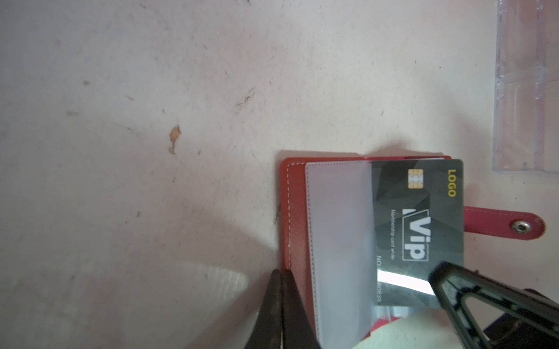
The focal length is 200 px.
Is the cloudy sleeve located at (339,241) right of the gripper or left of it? Right.
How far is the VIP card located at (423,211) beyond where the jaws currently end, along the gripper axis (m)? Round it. 0.03 meters.
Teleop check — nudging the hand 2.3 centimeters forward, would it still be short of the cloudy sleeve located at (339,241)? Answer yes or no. No.
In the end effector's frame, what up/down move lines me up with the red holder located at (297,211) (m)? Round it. Up: 0.03 meters.
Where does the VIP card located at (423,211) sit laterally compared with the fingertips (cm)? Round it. Right: 9 centimeters.
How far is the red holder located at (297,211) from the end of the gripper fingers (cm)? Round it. 3 centimeters.
